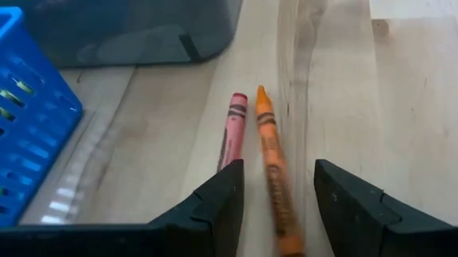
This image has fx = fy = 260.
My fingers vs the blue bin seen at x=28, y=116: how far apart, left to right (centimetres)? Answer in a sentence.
The horizontal offset in the image from the tool tip to the blue bin seen at x=28, y=116 is 11.5 centimetres left.

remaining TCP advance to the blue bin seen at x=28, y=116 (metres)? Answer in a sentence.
Along where the gripper points, the separation between its tips and the blue bin seen at x=28, y=116 is 0.015 metres.

